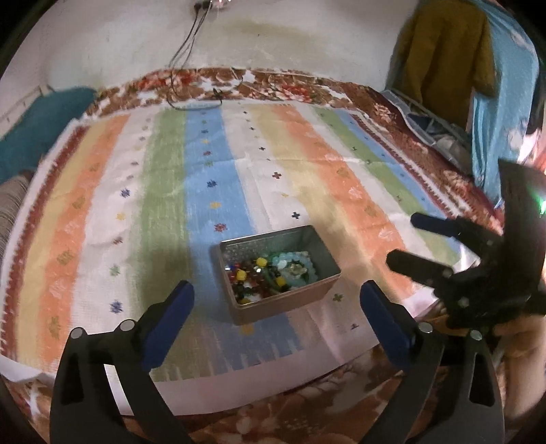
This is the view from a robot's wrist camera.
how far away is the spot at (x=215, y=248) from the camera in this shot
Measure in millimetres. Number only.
322

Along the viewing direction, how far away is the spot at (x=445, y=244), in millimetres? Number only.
436

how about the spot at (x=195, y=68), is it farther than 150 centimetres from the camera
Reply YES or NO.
NO

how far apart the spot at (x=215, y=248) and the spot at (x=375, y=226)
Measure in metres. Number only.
0.331

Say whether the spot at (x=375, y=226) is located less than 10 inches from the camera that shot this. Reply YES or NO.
NO

